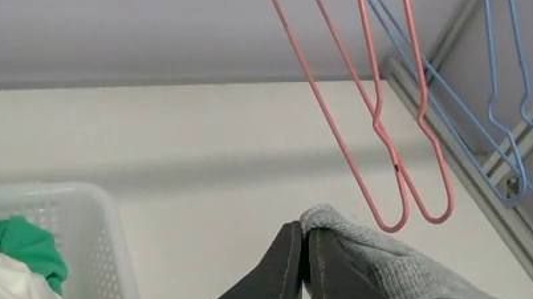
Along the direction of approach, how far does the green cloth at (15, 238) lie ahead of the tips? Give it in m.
0.166 m
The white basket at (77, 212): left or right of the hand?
left
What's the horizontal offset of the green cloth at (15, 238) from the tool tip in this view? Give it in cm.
left by 26.4 cm
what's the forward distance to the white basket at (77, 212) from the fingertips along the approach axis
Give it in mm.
212 mm
